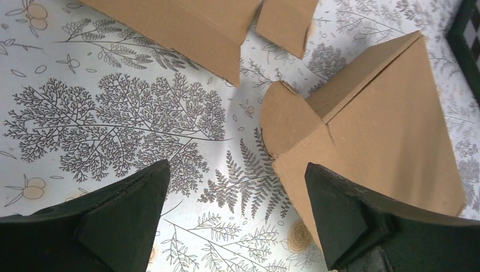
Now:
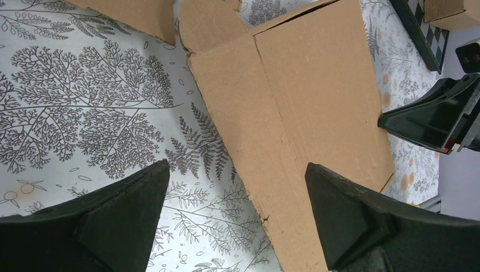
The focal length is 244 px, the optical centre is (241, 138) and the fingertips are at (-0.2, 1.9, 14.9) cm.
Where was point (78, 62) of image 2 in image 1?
[150, 89]
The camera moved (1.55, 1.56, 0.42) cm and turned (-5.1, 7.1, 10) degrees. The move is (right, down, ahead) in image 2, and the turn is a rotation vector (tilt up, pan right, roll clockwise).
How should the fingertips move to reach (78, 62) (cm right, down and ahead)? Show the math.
In image 1: (150, 89)
Lens distortion: small
Without the rotation = (150, 89) rotated by (5.1, -7.1, -10) degrees = (102, 83)
Parallax in x = 102 - 78 = 24 px
Pixels from centre = 102 - 241 = -139 px
Depth = (focal length * move right - pixels from centre * move ahead) / parallax = (244 * 1.55 - (-139) * 0.42) / 24 = (378.2 - (-58.38)) / 24 = 436.58 / 24 = 18.2 cm
Right of the camera ≈ -12.3 cm
Down from the camera ≈ -5.8 cm
From the fingertips = (right, down, depth) - fingertips = (-12.3, -5.8, 18.2) - (-0.2, 1.9, 14.9) = (-12.1, -7.7, 3.3) cm
Between the fingers? no
